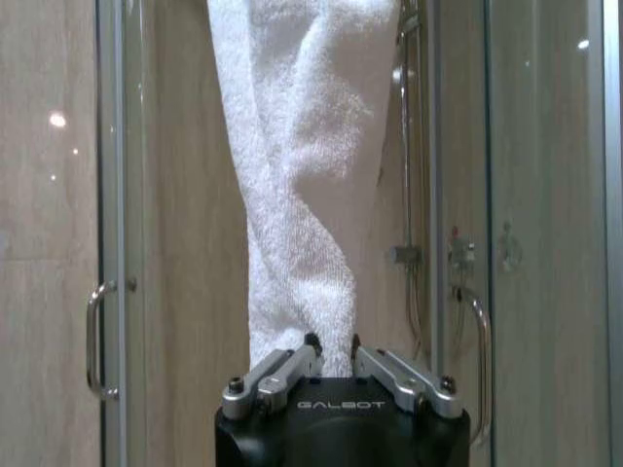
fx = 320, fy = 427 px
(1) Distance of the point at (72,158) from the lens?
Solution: The depth of the point at (72,158) is 90.3 cm.
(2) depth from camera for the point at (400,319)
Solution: The point at (400,319) appears at a camera distance of 105.8 cm.
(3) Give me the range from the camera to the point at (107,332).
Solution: Relative to the camera, the point at (107,332) sits at a depth of 58.9 cm.
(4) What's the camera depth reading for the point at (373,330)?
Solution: From where the picture was taken, the point at (373,330) is about 114.5 cm away.
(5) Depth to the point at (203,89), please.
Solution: Looking through the camera, the point at (203,89) is about 93.8 cm away.
